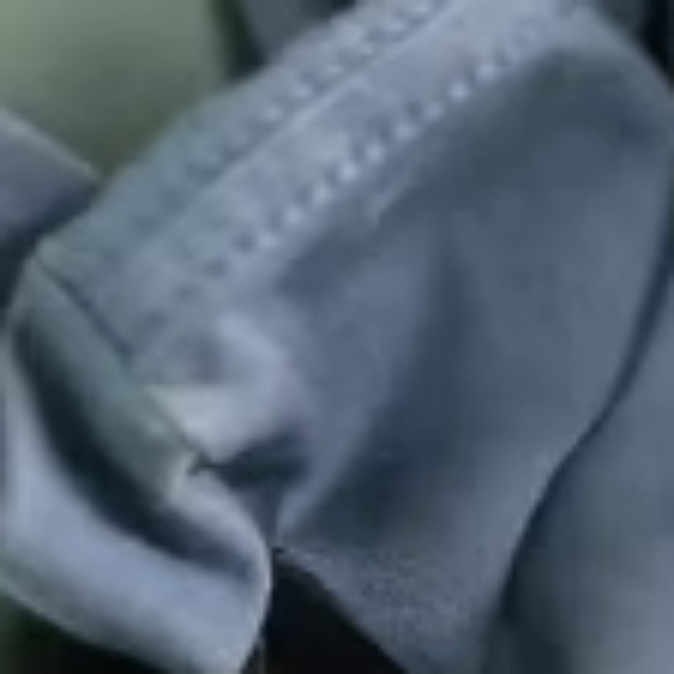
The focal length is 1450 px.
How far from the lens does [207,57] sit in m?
0.179

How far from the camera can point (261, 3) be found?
0.172 metres

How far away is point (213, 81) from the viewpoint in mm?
181

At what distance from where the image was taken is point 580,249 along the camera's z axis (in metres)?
0.157
